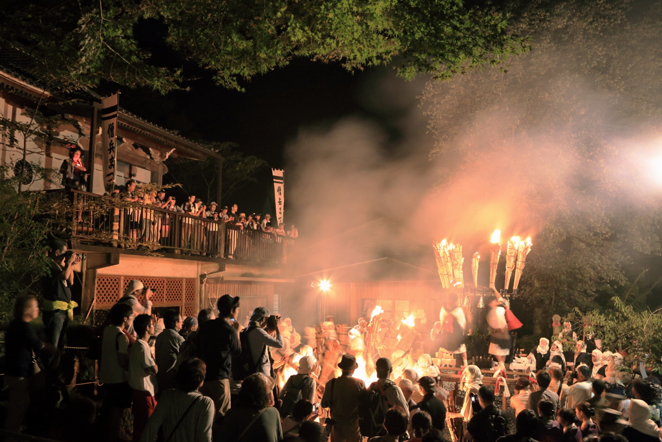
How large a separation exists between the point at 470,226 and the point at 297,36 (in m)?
13.3

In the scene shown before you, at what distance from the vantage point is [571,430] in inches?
199

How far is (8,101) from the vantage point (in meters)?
11.3

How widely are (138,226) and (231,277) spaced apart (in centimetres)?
501

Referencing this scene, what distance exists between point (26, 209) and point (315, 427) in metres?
5.43

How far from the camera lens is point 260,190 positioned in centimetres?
2878

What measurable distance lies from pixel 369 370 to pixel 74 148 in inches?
294

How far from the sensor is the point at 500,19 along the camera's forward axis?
8.41 metres

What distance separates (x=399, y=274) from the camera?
19375mm

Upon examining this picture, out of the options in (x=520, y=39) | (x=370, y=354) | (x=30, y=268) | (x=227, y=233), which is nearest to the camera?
(x=30, y=268)

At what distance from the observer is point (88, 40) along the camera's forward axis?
8086mm

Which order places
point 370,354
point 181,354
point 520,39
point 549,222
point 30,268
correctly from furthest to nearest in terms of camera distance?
point 549,222, point 370,354, point 520,39, point 30,268, point 181,354

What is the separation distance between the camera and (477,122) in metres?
19.7

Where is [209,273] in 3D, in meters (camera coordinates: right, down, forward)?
(-3.45, 1.49, 15.29)

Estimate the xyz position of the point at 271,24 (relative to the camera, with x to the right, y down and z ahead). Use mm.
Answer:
(-986, -3277, 8945)

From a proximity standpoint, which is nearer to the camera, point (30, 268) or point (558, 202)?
point (30, 268)

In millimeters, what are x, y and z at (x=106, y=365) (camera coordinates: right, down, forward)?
(-2048, 1324, 4906)

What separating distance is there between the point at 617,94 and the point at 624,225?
4.49 m

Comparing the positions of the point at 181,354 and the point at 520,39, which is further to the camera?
the point at 520,39

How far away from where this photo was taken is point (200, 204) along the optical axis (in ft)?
49.1

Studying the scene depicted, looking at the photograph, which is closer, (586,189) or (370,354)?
(370,354)

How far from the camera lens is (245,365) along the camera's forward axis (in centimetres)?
550

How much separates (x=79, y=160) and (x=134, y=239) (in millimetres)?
1975
